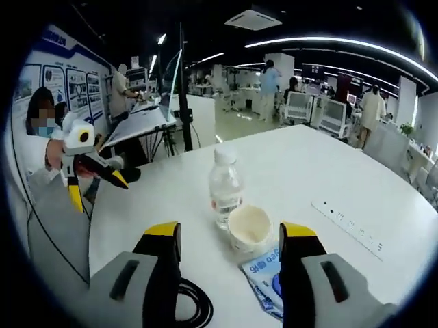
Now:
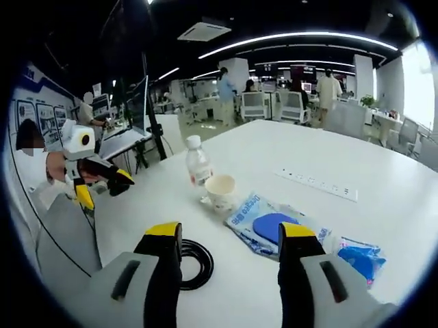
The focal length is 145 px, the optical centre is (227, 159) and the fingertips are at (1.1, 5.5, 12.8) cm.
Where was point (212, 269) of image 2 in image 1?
[209, 319]
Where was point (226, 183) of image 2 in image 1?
[257, 222]
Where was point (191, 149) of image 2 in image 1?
[221, 164]
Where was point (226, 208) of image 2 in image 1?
[248, 251]
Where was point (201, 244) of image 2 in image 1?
[202, 290]
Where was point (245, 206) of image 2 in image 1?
[272, 252]
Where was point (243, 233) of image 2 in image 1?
[259, 286]
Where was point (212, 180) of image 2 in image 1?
[239, 213]
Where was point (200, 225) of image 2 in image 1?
[210, 260]
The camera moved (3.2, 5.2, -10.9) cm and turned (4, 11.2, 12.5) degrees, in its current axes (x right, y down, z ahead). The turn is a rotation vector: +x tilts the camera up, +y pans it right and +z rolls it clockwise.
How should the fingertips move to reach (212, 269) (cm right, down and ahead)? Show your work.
Match in image 1: (209, 319)
Lens distortion: too large to triangulate
Depth ≈ 19.9 cm
Right of the camera ≈ -2.6 cm
Down from the camera ≈ 19.4 cm
Offset = (right, down, depth) - fingertips = (-2.6, 19.4, 19.9) - (1.1, 5.5, 12.8) = (-3.7, 13.9, 7.1) cm
If I closed now, would that point be between the fingertips? no
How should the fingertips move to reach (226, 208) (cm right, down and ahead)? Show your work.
Match in image 1: (248, 251)
Lens distortion: too large to triangulate
Depth ≈ 31.2 cm
Right of the camera ≈ 0.0 cm
Down from the camera ≈ 11.1 cm
Offset = (right, down, depth) - fingertips = (0.0, 11.1, 31.2) - (1.1, 5.5, 12.8) = (-1.1, 5.6, 18.4) cm
If I closed now, would that point be between the fingertips? no
